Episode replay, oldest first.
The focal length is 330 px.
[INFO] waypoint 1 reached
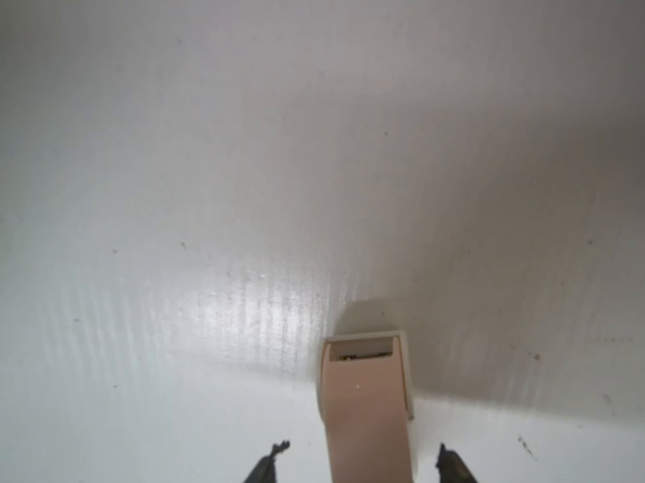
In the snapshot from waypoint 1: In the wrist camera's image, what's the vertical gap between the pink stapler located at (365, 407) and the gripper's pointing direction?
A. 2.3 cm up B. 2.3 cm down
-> A.
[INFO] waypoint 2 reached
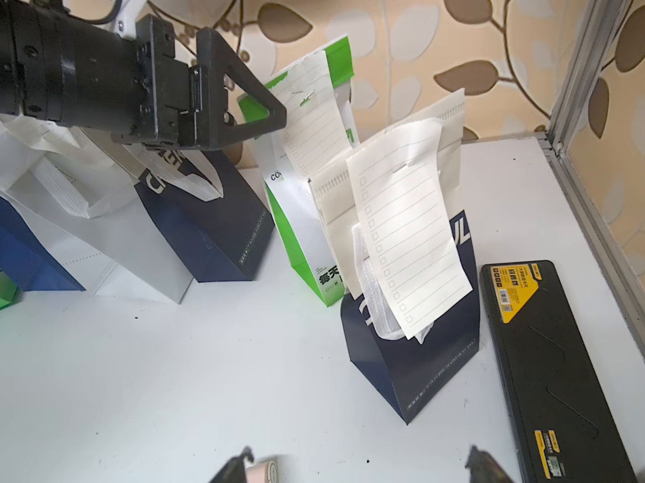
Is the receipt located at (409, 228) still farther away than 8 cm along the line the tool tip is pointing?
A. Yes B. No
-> A.
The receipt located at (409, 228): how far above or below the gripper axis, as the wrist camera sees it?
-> 1.6 cm up
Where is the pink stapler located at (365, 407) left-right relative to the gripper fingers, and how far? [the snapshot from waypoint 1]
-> 0.3 cm right
